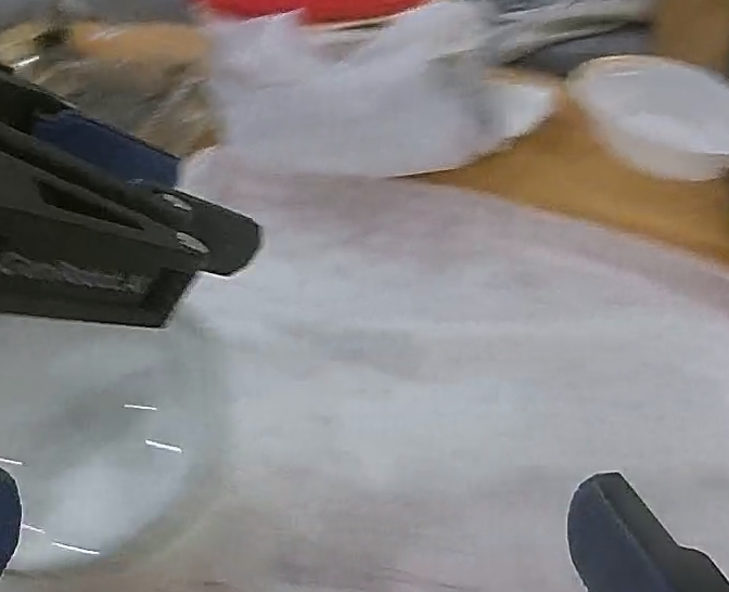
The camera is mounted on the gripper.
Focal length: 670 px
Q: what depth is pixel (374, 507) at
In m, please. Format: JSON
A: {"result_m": 0.245}
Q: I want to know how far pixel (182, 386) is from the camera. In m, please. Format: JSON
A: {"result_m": 0.287}
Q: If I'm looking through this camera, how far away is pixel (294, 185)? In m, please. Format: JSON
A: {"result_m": 0.394}
